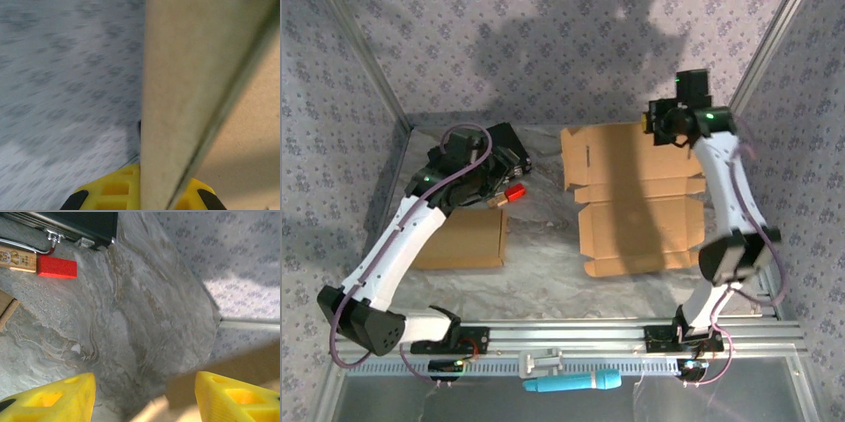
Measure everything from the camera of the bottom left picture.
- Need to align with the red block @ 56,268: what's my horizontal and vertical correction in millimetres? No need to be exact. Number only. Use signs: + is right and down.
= (-150, -22)
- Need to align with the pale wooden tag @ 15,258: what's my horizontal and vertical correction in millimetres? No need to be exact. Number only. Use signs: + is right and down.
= (-200, -41)
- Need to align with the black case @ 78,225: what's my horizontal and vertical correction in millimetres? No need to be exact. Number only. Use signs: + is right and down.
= (-108, -88)
